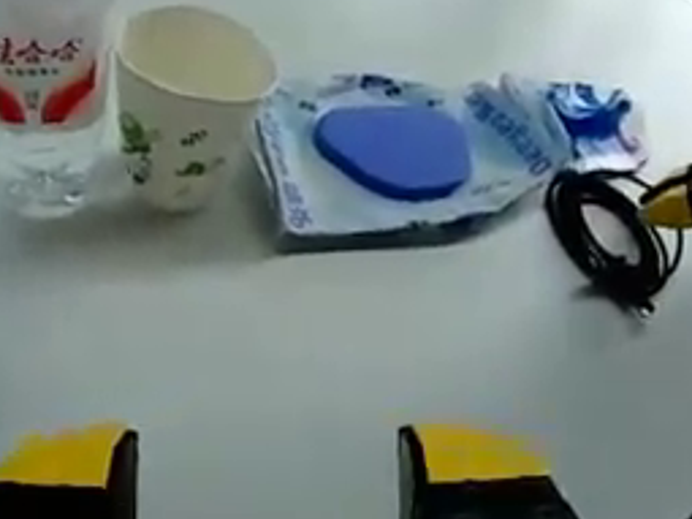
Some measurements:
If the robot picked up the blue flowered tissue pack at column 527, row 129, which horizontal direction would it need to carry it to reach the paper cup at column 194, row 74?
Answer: left
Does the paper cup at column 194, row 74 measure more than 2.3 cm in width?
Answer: Yes
